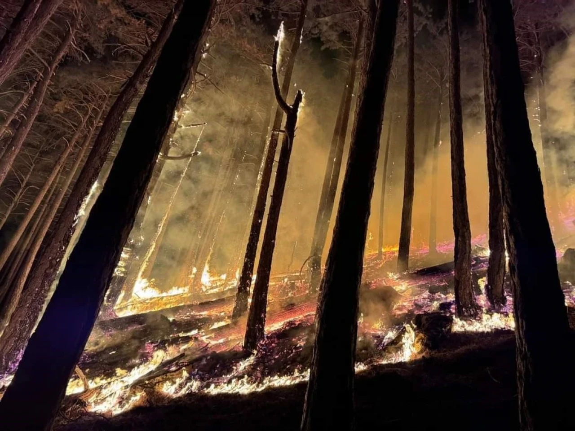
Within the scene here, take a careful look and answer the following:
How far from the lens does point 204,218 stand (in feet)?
76.5

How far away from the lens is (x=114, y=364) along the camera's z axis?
7.32m

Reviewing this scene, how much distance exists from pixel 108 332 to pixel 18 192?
1268 centimetres

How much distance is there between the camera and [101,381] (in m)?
6.60

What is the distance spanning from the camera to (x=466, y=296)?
736cm

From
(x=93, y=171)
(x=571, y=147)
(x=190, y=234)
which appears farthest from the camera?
(x=190, y=234)

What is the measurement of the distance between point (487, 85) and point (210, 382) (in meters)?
8.13

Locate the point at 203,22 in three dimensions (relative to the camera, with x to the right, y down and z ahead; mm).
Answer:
(-1474, -3396, 5113)

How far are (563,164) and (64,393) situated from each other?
22981 mm

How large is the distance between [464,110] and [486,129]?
51.7 feet

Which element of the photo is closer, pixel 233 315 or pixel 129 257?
pixel 233 315

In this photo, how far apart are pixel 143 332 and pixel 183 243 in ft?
50.4

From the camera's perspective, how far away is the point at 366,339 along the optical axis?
6.84m

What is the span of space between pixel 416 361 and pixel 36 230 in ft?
63.6

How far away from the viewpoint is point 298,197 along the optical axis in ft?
90.0

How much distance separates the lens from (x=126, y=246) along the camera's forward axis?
48.4 feet

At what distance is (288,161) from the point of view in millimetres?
8227

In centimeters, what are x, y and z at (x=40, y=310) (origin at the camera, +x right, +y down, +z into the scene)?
(-632, 243, 743)

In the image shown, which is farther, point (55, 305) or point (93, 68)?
point (93, 68)

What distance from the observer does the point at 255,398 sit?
5.26 meters

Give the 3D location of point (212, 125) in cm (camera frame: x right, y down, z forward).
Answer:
(-579, -696, 2234)

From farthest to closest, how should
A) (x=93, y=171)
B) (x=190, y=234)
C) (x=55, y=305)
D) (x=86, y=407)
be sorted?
1. (x=190, y=234)
2. (x=93, y=171)
3. (x=86, y=407)
4. (x=55, y=305)

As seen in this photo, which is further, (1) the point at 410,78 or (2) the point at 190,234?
(2) the point at 190,234
